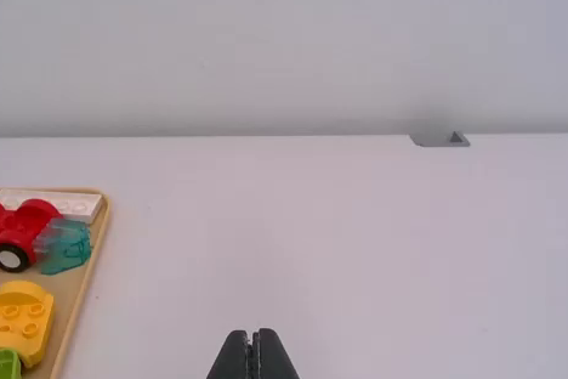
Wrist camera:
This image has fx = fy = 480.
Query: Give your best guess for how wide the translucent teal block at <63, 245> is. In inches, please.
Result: Roughly 1.5 in.
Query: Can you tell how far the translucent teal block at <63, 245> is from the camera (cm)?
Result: Roughly 36.1 cm.
